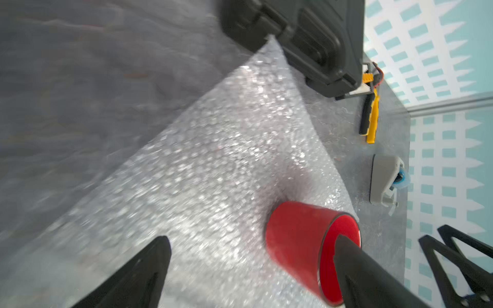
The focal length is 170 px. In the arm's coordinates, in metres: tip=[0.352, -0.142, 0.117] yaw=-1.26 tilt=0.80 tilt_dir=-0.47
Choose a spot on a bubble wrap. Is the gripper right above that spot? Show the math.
Bubble wrap: pixel (240, 156)
Going straight down, the gripper lands at: (190, 208)
Offset right in the image ≈ 0.057 m
Offset up in the image ≈ 0.051 m
Image right, in the arm's axes = (cos(yaw), sin(yaw)) = (cos(-1.26), sin(-1.26)) = (0.306, -0.952)
Image up, in the arm's axes = (-sin(yaw), cos(yaw)) = (0.952, 0.306)
Move = offset right * image right + offset up * image up = 0.057 * (0.306, -0.952) + 0.051 * (0.952, 0.306) = (0.066, -0.039) m
New position = tip + move = (0.352, -0.142) + (0.066, -0.039) = (0.418, -0.181) m
Distance to move = sqrt(0.066^2 + (-0.039)^2) = 0.077 m
Lined up (within 0.02 m)? 0.077 >= 0.02, so no
